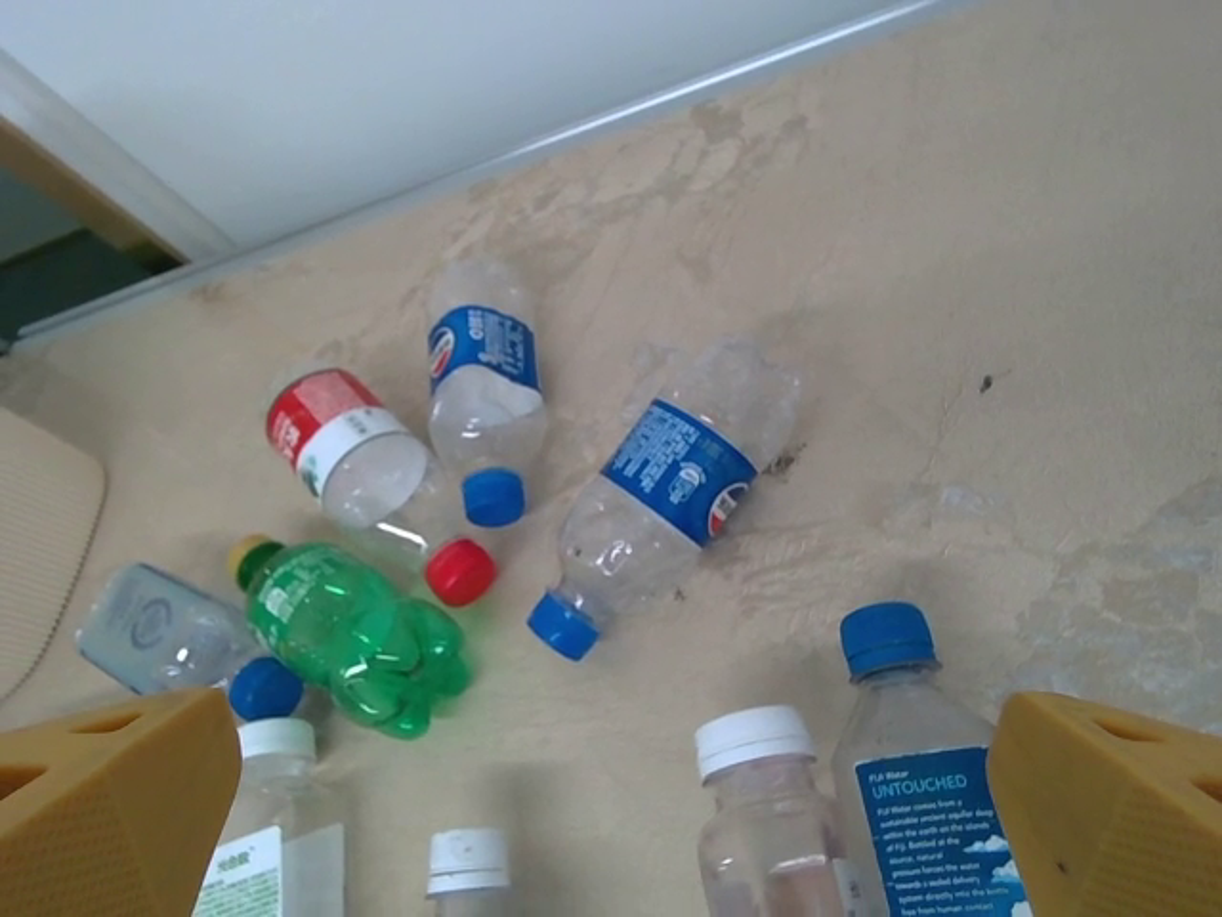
To grasp the blue-capped bottle at (x=659, y=501), what opening width is needed? Round it. Answer: 5 centimetres
For a two-finger grasp, how wide is the blue-labelled bottle at (x=489, y=415)? Round it. Answer: 6 centimetres
To grasp the blue cap at (x=884, y=635), what opening width is needed? Round it. Answer: 3 centimetres
3 centimetres wide hole, the green bottle at (x=379, y=648) pass or not Answer: no
From the image, estimate how long the blue-capped bottle at (x=659, y=501) really is. Round it. Answer: 15 centimetres
